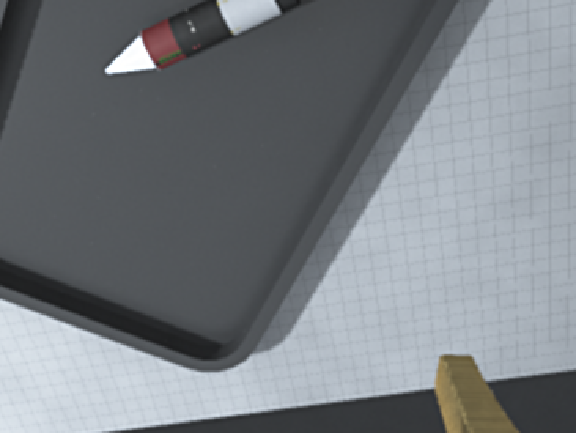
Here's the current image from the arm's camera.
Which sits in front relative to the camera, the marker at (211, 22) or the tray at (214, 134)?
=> marker
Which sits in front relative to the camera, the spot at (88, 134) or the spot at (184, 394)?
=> spot at (88, 134)
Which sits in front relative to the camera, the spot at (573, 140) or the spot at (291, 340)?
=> spot at (573, 140)
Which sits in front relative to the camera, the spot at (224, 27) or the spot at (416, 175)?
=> spot at (224, 27)
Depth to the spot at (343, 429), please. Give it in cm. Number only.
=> 159.4
